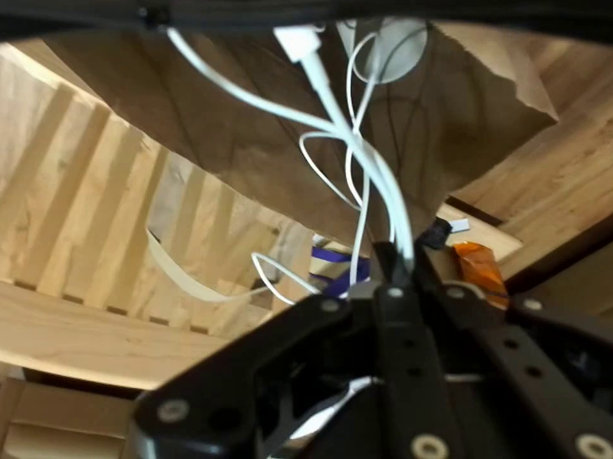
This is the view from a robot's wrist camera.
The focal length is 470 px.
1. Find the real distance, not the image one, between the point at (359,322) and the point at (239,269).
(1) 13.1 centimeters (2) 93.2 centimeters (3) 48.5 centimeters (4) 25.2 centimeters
(3) 48.5 centimeters
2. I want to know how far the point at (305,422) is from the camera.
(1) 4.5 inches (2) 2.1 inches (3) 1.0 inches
(1) 4.5 inches
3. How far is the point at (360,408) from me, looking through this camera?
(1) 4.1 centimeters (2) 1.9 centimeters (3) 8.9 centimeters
(3) 8.9 centimeters
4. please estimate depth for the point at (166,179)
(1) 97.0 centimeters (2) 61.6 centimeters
(2) 61.6 centimeters
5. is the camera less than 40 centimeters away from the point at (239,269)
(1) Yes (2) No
(2) No
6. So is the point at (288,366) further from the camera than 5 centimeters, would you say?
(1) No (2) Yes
(2) Yes
